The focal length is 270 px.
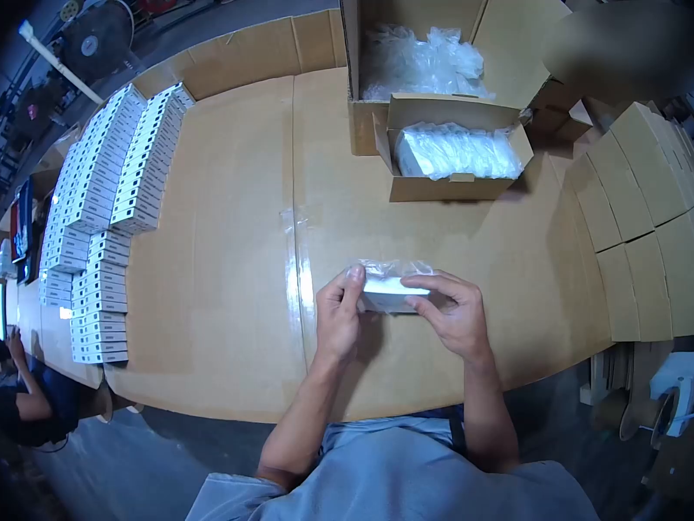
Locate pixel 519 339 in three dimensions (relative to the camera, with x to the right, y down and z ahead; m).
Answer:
(0.308, 0.142, 0.393)

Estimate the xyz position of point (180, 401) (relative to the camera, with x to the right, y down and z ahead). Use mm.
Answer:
(-346, 288, 414)

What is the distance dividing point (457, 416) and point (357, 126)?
539 millimetres

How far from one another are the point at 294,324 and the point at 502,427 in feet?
1.238

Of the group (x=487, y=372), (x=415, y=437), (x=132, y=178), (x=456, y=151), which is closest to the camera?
(x=487, y=372)

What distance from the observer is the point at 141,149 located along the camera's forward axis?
1.438ft

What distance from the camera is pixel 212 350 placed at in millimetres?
435

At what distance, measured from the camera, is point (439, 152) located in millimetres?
372

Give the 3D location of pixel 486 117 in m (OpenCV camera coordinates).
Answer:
(0.221, -0.230, 0.342)

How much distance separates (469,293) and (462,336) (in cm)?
5.2

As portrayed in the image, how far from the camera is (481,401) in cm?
29.8

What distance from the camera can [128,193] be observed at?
0.417 meters

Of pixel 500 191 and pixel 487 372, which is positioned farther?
pixel 500 191

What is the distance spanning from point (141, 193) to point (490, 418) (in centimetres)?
75.3

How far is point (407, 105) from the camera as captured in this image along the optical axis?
0.327 metres

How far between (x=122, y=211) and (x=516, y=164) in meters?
0.753

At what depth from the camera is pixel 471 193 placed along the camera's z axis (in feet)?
1.507

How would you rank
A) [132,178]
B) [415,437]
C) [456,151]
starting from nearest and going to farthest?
[415,437] → [456,151] → [132,178]

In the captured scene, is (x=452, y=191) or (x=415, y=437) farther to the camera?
(x=452, y=191)

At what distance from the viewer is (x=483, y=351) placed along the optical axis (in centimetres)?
28.7

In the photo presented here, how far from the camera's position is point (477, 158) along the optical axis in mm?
369

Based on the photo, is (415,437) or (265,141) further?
(265,141)

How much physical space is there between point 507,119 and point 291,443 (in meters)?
0.605
